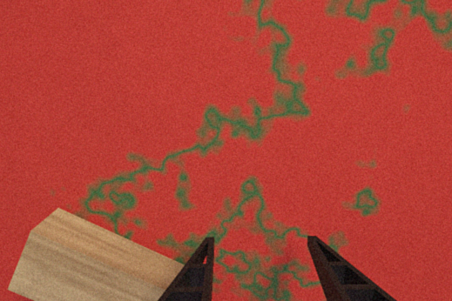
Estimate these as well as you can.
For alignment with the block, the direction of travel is left.
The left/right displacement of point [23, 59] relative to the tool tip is 8.8 centimetres to the left.
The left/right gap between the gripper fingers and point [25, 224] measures 9.9 centimetres to the left.
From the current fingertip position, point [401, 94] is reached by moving 5.3 centimetres to the right, 5.4 centimetres up and 1.3 centimetres forward.
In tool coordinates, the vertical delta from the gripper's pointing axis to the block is 0.9 centimetres down.
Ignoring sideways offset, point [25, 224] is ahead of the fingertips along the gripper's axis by 1.5 centimetres.
